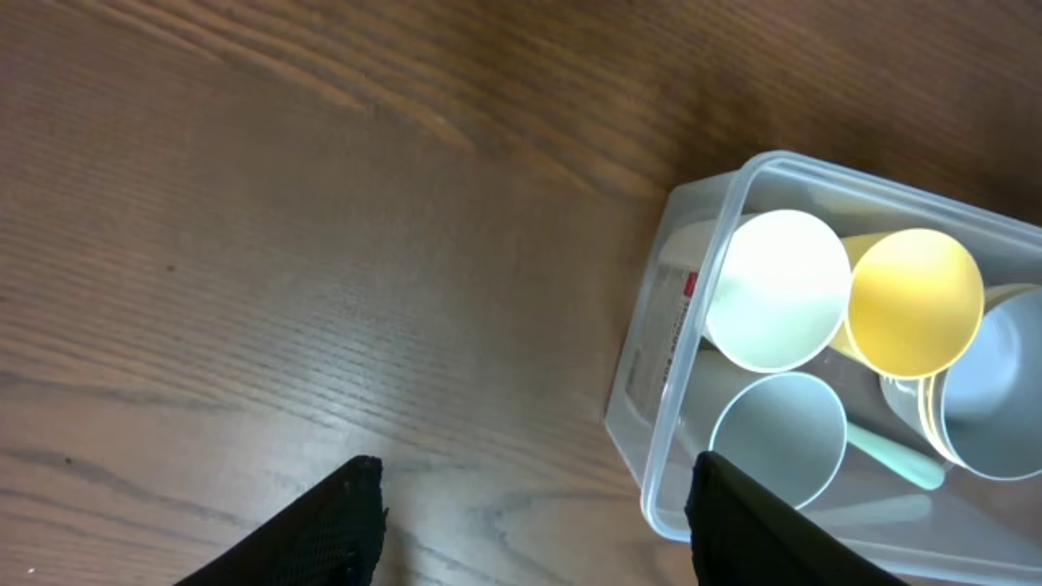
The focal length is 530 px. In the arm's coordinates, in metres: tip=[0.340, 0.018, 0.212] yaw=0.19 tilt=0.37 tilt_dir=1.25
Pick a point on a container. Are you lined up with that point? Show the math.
Container: at (956, 534)
Spot straight below the gripper: (453, 300)
Gap right in the picture ≈ 0.324 m
Gap up in the picture ≈ -0.154 m
Picture right, in the arm's axes = (cos(yaw), sin(yaw)) = (cos(0.19), sin(0.19)) = (0.982, 0.189)
Picture up, in the arm's axes = (-sin(yaw), cos(yaw)) = (-0.189, 0.982)
Move = gap right × picture right + gap up × picture up = 0.324 × (0.982, 0.189) + (-0.154) × (-0.189, 0.982) = (0.347, -0.090) m
Goal = tip + move = (0.340, 0.018) + (0.347, -0.090) = (0.687, -0.072) m
Distance to move = √(0.347² + (-0.090)²) = 0.358 m
Lined up (within 0.02 m)? 0.358 ≥ 0.02, so no
